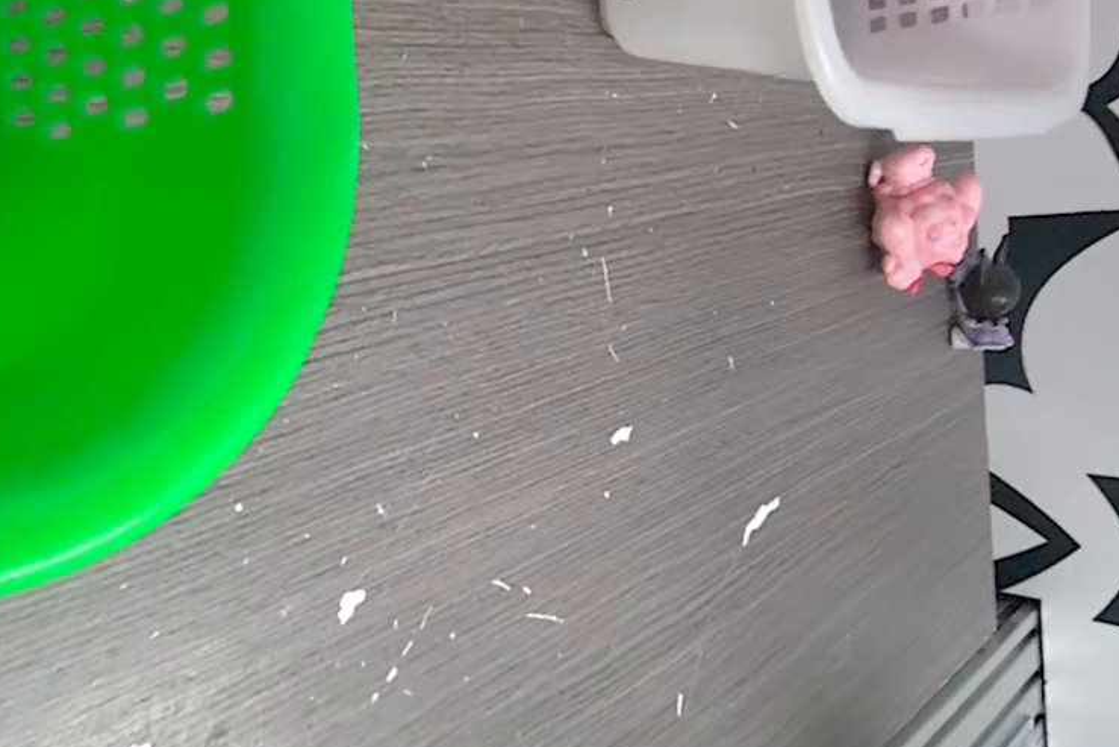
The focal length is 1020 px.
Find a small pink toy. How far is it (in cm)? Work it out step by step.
Location: (922, 221)
Edge pixels: (870, 232), (982, 197)
Apparent span = √((982 − 870)² + (232 − 197)²) = 117 px
True span ≈ 6.2 cm
Depth = focal length × true span / apparent span = 1020 × 6.2 / 117 = 54.1 cm
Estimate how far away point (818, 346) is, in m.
0.501
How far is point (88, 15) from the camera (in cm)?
19.9
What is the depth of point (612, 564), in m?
0.389
